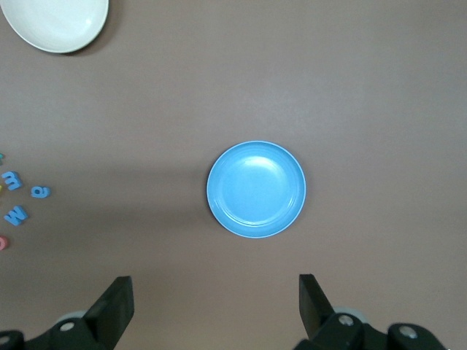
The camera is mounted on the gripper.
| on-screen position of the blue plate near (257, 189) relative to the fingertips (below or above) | Above |
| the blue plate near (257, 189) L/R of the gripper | Right |
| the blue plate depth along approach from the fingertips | 0.415 m |
